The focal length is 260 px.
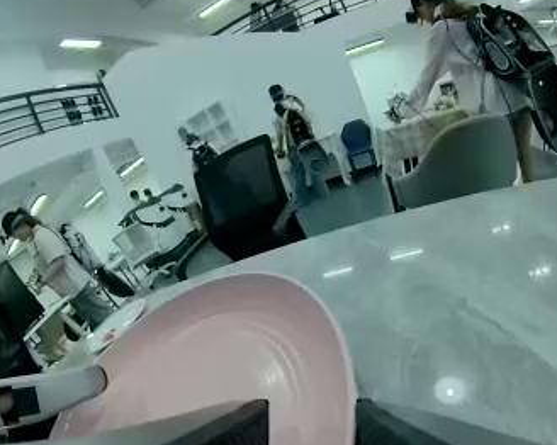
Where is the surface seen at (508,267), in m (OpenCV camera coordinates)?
(0.199, 0.031, 0.169)

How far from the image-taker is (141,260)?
3.322m

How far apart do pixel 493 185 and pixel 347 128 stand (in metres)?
3.028

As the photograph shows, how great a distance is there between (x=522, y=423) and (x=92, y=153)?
498.8 centimetres

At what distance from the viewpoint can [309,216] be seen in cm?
310.6

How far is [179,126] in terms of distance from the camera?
13.207ft

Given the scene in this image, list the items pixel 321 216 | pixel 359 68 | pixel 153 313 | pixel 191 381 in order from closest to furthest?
pixel 191 381 < pixel 153 313 < pixel 321 216 < pixel 359 68

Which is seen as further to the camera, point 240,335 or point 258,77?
point 258,77

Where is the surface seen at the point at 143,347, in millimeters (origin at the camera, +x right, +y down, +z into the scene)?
(-110, 93, 179)

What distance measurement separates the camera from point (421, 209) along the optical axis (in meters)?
0.332

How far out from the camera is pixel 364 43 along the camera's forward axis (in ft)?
14.492

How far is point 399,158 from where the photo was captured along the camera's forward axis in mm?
1444

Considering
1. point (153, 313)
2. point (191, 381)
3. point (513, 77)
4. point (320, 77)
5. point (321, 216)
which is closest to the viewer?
point (191, 381)

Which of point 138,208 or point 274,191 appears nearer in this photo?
point 274,191

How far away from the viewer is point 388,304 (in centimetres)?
20.2

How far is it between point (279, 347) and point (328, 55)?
4082mm

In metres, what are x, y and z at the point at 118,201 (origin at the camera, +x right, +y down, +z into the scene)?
(-2.625, -0.422, 4.016)

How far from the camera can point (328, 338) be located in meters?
0.114

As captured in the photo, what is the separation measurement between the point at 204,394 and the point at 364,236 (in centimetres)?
27.2

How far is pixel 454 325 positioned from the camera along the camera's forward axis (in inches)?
5.89

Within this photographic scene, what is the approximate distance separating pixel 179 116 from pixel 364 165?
2907 millimetres

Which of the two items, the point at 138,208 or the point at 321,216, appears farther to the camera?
the point at 138,208

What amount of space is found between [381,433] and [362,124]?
375.9 centimetres
